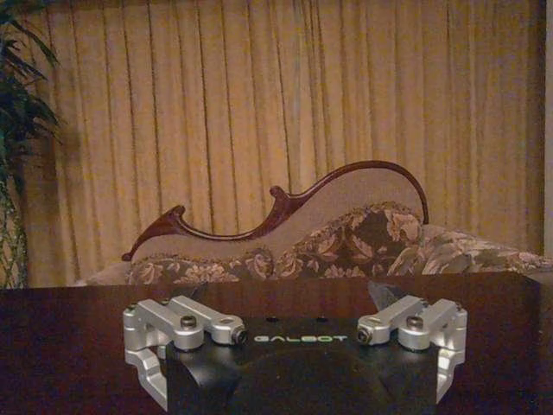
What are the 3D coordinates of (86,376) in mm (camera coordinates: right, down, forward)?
(-218, 196, 393)

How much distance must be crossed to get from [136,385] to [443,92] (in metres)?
2.524

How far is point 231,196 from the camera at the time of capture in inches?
95.19

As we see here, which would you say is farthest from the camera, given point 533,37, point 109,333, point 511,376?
point 533,37

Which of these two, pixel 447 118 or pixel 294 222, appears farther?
pixel 447 118

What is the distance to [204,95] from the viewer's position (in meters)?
2.348

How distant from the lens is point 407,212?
159.6 cm

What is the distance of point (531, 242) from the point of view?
7.673ft

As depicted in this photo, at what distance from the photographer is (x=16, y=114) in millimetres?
1816

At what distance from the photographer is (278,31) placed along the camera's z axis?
228.4 cm

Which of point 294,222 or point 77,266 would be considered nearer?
point 294,222

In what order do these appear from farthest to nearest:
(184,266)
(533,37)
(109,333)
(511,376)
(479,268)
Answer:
1. (533,37)
2. (184,266)
3. (479,268)
4. (109,333)
5. (511,376)

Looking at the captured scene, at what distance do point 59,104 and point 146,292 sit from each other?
234.2 centimetres

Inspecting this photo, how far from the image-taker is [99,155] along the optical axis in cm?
242.2

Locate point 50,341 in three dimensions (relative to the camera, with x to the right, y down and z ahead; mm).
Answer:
(-324, 194, 488)

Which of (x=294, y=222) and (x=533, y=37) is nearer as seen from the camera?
(x=294, y=222)

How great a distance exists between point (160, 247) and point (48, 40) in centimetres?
179.0

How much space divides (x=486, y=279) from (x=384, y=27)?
2150 mm

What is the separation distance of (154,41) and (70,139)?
92.0 cm

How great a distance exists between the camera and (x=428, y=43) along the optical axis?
2263 millimetres

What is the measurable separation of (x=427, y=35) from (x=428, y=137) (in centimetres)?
68.7

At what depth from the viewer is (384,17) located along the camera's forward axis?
7.430 ft

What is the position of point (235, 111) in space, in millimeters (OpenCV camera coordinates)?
(-259, -679, 2352)
